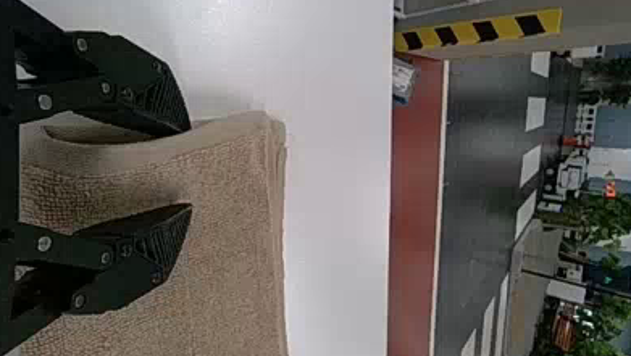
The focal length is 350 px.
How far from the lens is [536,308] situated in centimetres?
942.8

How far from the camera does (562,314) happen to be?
34.419 feet

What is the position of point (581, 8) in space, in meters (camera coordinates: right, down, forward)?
(1.113, -0.710, 1.449)

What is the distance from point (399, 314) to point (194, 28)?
2738mm

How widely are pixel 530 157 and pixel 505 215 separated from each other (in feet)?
6.069

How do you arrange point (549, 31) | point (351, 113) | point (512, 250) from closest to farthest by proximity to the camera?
point (351, 113) < point (549, 31) < point (512, 250)

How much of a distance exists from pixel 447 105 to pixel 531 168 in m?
5.037

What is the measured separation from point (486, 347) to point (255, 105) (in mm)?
6117

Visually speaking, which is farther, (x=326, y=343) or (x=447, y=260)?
(x=447, y=260)

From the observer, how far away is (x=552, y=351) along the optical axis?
900.1 cm

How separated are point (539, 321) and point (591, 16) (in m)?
11.260

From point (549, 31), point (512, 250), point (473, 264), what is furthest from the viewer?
point (512, 250)

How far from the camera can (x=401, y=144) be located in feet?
7.567

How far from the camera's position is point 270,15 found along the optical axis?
0.811 feet

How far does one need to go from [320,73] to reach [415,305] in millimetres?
2892

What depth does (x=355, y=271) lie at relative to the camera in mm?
388

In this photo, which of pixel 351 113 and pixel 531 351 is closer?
pixel 351 113

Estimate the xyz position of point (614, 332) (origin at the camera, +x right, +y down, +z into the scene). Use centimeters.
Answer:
(882.0, 458.3, 1041.9)

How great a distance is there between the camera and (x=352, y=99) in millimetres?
337

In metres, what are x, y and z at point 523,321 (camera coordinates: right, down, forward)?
(4.664, 3.223, 7.866)

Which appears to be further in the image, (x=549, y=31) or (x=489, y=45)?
(x=489, y=45)

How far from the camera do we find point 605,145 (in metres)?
12.663

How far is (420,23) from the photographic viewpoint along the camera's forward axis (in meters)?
1.865
